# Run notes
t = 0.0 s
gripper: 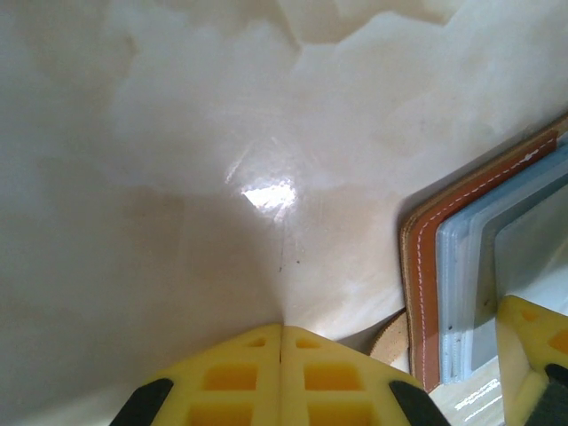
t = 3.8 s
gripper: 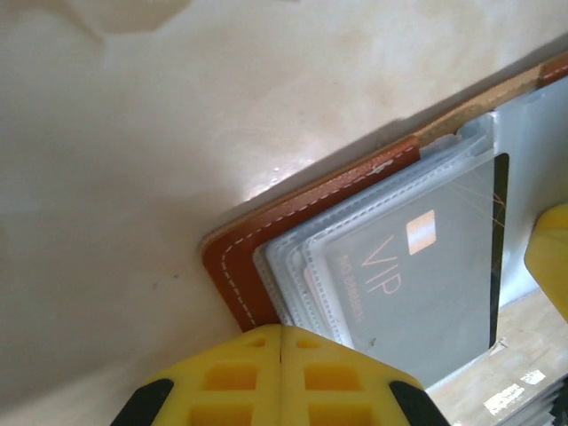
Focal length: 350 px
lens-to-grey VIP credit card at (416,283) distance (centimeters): 9.6
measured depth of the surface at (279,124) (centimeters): 7.1
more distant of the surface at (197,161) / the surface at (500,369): surface at (500,369)
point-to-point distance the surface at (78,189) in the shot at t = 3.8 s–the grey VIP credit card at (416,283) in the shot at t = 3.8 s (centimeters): 8.5
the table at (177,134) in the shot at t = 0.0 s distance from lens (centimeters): 5.8
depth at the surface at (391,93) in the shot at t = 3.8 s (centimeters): 8.0
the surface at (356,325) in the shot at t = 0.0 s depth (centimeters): 10.8
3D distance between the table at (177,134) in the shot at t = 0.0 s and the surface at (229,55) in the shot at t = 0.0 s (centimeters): 1.5
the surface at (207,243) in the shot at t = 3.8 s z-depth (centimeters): 7.5
